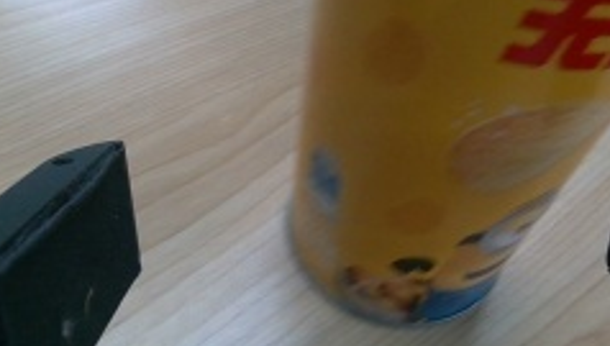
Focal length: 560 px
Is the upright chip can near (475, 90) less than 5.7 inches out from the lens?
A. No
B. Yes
B. Yes

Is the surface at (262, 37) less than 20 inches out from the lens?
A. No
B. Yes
B. Yes

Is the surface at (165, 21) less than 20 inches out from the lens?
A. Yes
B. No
A. Yes

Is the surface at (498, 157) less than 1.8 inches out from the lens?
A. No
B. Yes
A. No

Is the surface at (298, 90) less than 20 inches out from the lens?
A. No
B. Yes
B. Yes

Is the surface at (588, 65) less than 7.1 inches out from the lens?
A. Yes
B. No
A. Yes

